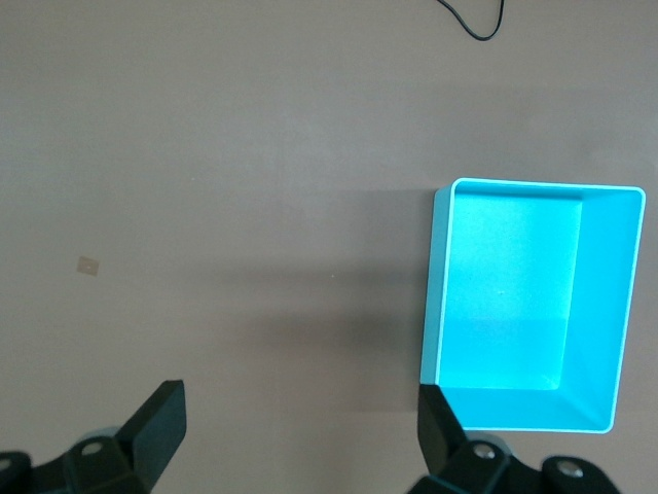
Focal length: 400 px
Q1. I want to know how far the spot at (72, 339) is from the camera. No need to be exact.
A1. Roughly 23 in.

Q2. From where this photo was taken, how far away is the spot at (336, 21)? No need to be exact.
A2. Roughly 21 in.

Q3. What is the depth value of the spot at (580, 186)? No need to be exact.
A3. Roughly 18 in.

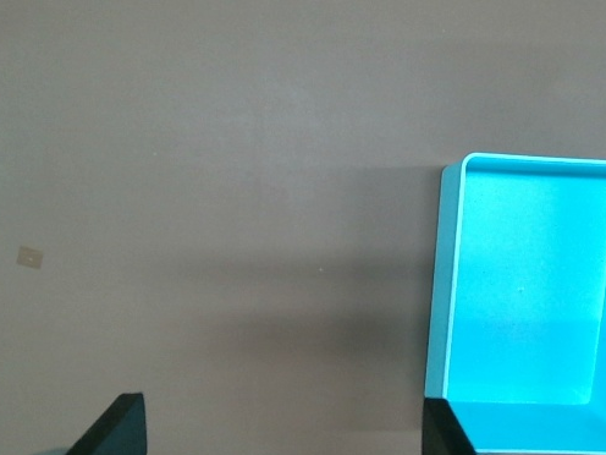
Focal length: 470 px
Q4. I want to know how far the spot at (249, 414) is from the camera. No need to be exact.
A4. Roughly 23 in.

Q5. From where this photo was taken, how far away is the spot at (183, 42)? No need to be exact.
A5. Roughly 22 in.

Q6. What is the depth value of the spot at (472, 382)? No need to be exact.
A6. Roughly 23 in.

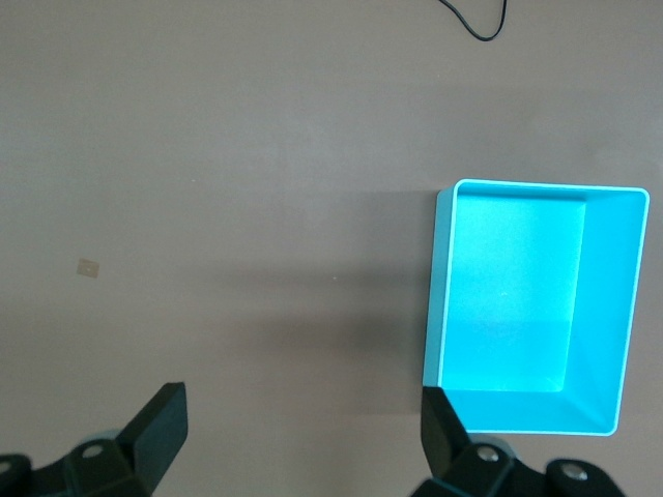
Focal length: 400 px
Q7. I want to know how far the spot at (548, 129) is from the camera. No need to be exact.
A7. Roughly 22 in.

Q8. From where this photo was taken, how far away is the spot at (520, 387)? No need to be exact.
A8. Roughly 24 in.

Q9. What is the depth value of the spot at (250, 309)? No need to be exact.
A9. Roughly 23 in.

